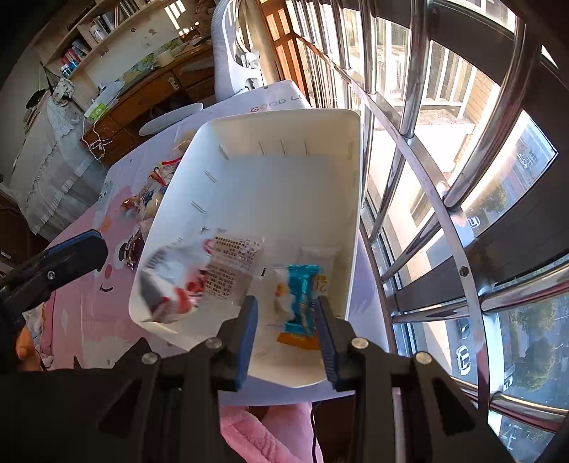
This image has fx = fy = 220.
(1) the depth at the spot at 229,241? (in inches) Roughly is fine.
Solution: 10
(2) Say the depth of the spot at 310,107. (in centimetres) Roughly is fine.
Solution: 40
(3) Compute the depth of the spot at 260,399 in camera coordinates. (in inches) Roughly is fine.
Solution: 9
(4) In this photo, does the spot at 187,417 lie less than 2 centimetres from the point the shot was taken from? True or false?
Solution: False.
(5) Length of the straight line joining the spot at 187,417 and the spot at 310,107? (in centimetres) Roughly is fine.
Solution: 50
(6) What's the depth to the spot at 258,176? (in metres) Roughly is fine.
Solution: 0.34
